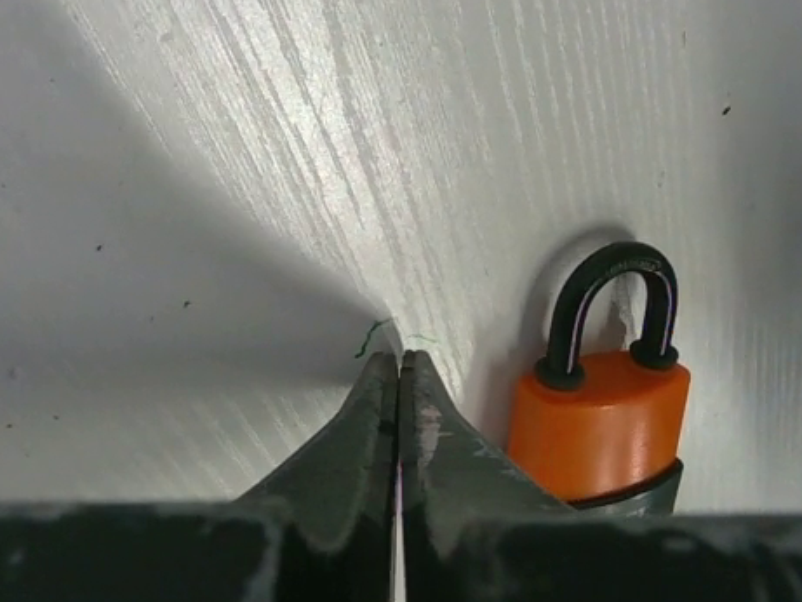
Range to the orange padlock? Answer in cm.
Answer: 15.8 centimeters.
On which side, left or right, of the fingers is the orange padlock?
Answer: Right.
